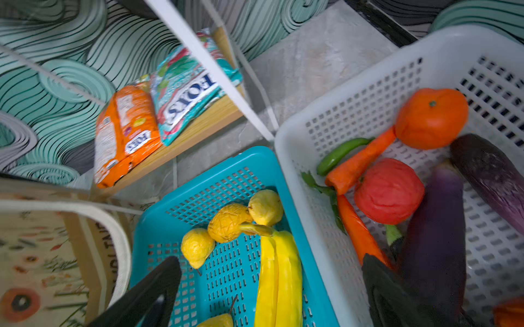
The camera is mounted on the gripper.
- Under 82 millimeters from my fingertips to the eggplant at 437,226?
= No.
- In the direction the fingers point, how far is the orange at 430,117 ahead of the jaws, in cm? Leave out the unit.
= 15.2
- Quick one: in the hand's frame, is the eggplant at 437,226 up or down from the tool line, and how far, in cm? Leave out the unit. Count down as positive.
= 5.0
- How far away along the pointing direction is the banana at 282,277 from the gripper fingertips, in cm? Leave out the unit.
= 9.5
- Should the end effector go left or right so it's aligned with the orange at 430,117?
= right
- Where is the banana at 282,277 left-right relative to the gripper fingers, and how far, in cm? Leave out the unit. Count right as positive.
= 2.0
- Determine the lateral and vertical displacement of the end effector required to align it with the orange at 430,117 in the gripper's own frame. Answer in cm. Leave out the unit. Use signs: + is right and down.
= (19.3, -3.2)
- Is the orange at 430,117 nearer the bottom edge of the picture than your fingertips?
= No.
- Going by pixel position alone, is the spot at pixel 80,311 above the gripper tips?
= No.
